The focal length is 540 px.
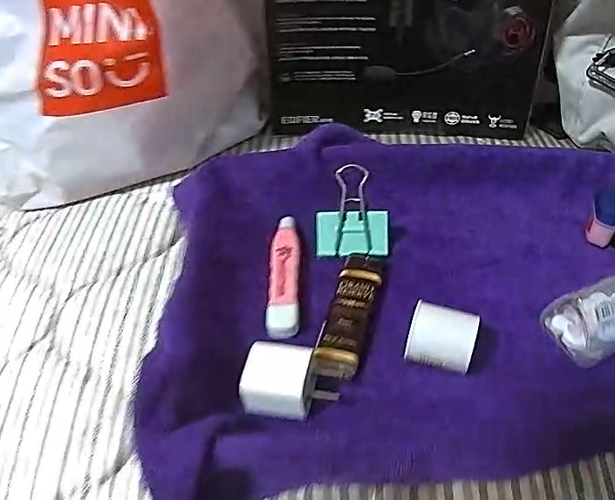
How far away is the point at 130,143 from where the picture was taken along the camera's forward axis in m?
0.355

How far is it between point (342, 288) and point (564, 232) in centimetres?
16.0

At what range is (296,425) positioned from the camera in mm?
236

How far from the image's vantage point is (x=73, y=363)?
28.4 cm

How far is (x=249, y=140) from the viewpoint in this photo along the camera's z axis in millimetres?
435

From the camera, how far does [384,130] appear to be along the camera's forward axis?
42.7 centimetres

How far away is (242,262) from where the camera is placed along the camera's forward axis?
31.1 centimetres

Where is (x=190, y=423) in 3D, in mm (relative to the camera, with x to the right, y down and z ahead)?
(-49, 69, 207)

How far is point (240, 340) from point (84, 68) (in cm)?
19.5

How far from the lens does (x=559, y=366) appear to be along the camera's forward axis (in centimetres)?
25.2

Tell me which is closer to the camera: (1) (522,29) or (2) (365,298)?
(2) (365,298)

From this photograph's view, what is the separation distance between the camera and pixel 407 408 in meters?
0.241

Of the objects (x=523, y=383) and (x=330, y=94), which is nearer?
(x=523, y=383)

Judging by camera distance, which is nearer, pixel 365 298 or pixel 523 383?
pixel 523 383

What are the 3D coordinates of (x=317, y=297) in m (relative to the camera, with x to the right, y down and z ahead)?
(0.005, 0.027, 0.297)

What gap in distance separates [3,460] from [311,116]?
325mm

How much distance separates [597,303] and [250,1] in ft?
1.026

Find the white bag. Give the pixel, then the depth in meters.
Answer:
[99, 49], 0.293 meters
